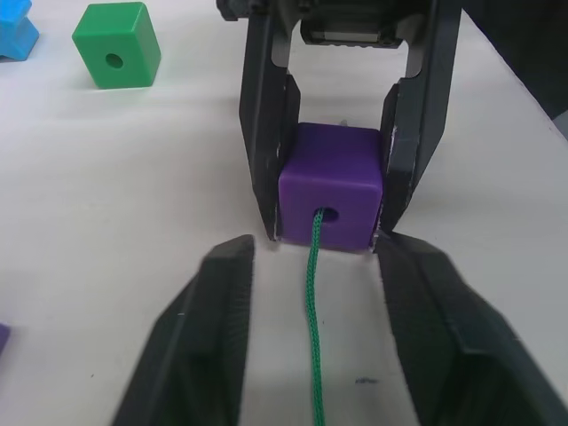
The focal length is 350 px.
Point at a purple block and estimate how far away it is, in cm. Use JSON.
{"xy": [332, 169], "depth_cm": 10.3}
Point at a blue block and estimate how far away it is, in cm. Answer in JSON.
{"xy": [19, 33], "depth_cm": 19.6}
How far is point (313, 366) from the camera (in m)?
0.099
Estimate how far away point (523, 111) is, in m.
0.167
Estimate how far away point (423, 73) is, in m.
0.097
